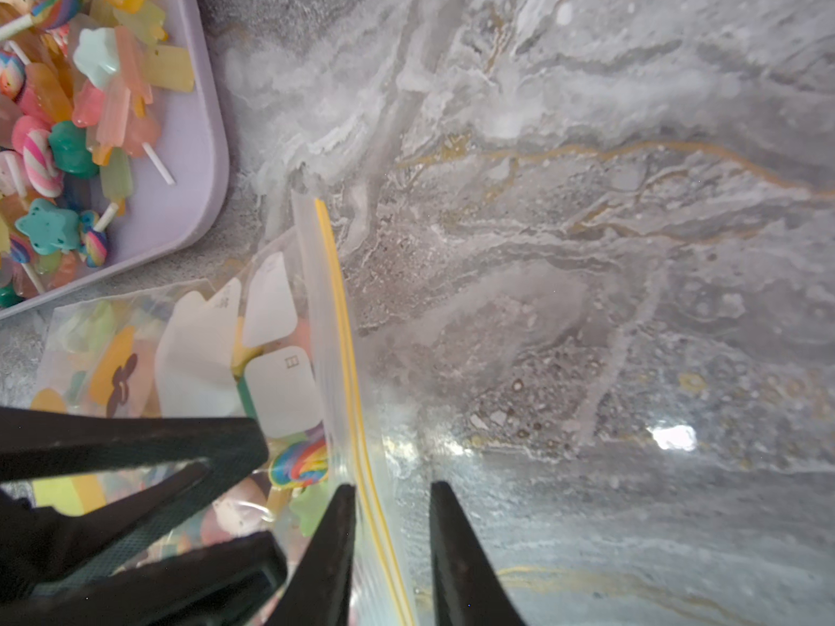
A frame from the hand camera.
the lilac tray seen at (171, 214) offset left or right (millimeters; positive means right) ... -100
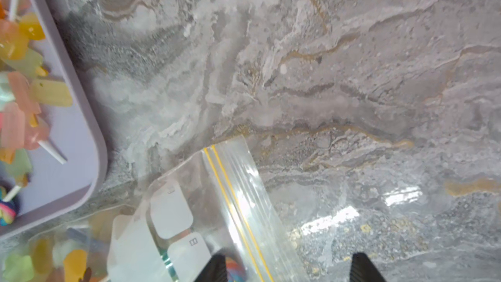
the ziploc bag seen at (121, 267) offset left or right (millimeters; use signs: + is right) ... -90
